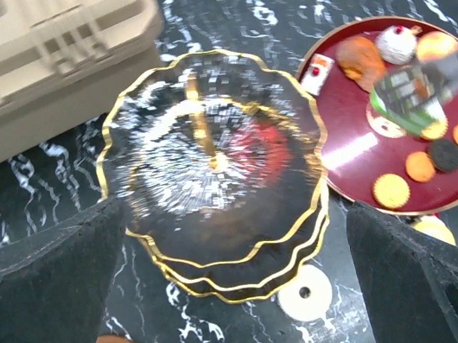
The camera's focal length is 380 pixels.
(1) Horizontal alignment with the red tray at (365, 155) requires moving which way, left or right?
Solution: right
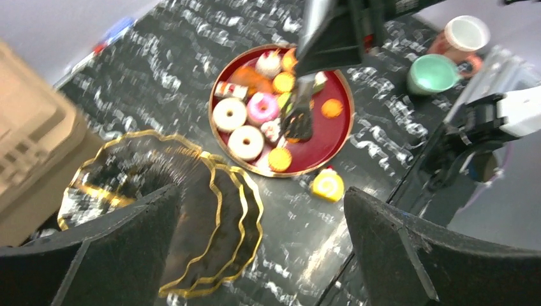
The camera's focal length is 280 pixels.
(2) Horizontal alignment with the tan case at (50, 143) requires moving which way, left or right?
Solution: left
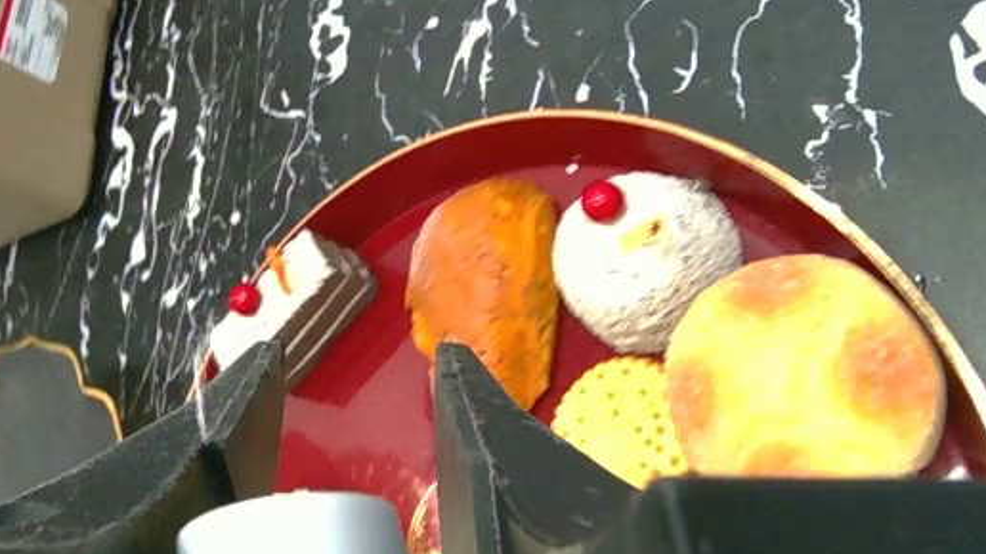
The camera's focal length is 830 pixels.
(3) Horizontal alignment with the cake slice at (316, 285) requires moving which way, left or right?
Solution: left
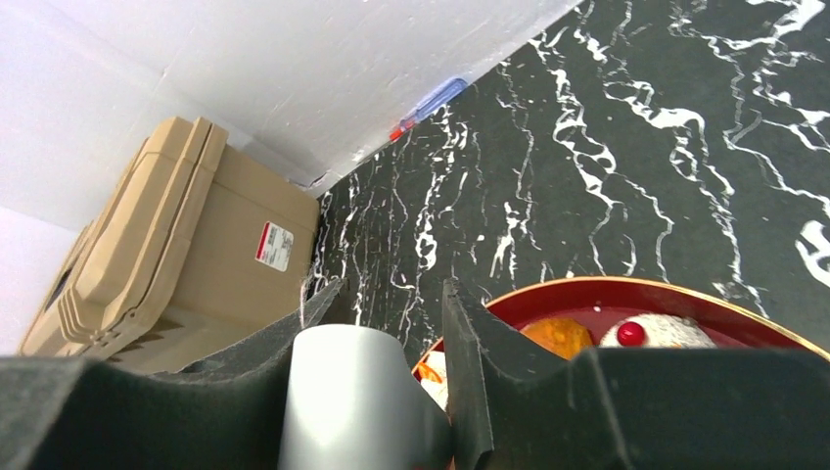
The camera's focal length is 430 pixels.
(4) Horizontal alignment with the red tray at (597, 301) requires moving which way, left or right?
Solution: right
